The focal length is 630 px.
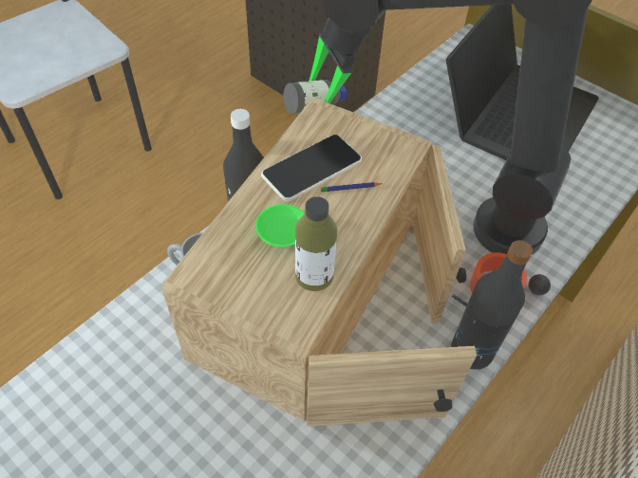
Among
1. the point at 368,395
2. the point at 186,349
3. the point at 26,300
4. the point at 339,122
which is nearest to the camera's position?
the point at 368,395

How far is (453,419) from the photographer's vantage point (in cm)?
102.2

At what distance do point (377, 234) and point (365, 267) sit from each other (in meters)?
0.232

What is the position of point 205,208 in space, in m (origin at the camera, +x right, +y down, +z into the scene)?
(-0.413, -0.112, 2.278)

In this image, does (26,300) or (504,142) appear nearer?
(504,142)

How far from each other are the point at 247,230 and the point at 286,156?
0.170 meters

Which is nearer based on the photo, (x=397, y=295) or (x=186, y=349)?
(x=186, y=349)

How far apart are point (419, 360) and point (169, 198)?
5.381ft

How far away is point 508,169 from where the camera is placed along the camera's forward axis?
109.5 cm

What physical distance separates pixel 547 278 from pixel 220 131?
5.488 ft

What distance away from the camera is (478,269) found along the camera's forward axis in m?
1.144

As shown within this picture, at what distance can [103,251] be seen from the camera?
2149 millimetres

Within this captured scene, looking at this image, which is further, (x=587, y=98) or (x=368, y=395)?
(x=587, y=98)

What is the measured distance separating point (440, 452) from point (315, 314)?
1080mm

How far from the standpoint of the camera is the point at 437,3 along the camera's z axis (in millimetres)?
959

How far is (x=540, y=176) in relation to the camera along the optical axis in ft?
3.483

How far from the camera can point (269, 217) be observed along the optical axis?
962mm

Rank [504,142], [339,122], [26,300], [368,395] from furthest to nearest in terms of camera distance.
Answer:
[26,300] > [504,142] > [339,122] > [368,395]

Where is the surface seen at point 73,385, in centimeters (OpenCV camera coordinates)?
(-40.7, 24.3, 103.9)

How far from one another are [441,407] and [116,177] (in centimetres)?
178.9

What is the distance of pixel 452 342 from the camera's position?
1094 mm

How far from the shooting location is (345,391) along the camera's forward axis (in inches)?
35.63

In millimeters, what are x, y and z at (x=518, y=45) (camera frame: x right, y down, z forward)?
(520, -505, 1627)
